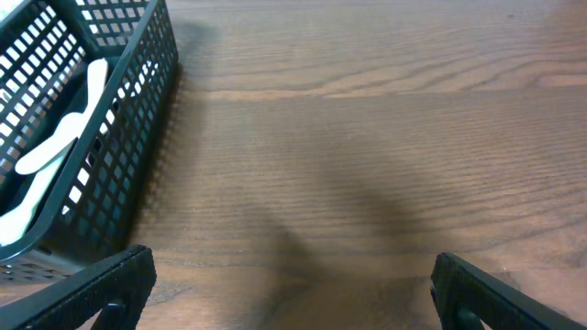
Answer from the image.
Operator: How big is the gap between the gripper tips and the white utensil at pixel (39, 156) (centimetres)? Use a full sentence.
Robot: The white utensil at pixel (39, 156) is located 27.2 cm from the end effector's fingertips.
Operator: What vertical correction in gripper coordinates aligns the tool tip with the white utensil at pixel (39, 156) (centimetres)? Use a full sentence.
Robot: In the gripper's frame, the vertical correction needed to align with the white utensil at pixel (39, 156) is 2.9 cm down.
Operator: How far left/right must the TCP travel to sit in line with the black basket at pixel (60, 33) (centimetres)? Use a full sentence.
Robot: To line the gripper up with the black basket at pixel (60, 33), it needs to move 24.5 cm to the left.
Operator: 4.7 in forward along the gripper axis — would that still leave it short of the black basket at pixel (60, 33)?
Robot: yep
